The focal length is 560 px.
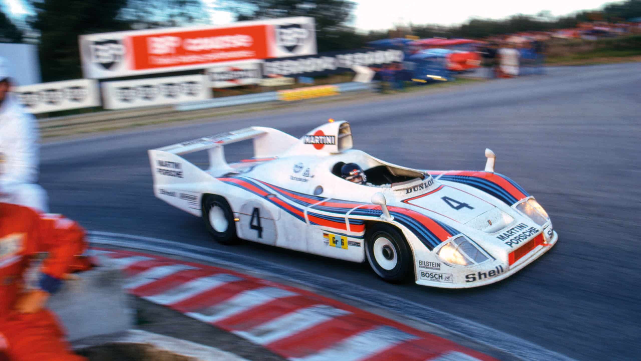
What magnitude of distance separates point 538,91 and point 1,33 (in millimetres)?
21280

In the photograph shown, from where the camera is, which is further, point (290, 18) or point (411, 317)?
point (290, 18)

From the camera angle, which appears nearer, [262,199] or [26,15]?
[262,199]

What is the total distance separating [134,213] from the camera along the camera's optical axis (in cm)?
777

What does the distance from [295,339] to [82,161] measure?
30.2 feet

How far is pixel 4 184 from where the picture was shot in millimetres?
3441

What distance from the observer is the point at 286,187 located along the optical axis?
6055 mm

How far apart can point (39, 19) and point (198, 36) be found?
8.28 meters

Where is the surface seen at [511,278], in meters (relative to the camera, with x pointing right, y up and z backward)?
(1.66, -0.85, -4.86)

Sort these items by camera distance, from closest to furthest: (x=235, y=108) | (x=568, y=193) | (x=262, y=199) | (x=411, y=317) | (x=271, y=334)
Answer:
(x=271, y=334) → (x=411, y=317) → (x=262, y=199) → (x=568, y=193) → (x=235, y=108)

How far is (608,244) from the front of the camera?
5543mm

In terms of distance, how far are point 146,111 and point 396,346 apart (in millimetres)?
15476

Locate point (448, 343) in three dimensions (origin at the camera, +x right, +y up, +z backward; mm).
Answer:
(859, -1093, -3766)

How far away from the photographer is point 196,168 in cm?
672

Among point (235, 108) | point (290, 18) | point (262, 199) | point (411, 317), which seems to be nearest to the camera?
point (411, 317)

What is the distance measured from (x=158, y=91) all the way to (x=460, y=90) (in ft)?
32.0

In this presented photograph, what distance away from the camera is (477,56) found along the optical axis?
24.5 metres

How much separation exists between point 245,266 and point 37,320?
2975 mm

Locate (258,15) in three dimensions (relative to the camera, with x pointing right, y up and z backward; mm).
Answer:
(-3187, 8502, -28891)

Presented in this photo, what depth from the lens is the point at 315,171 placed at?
5918 mm

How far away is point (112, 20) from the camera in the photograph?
24.7 m

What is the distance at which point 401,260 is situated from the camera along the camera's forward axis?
482 centimetres

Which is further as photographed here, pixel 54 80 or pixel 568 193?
pixel 54 80
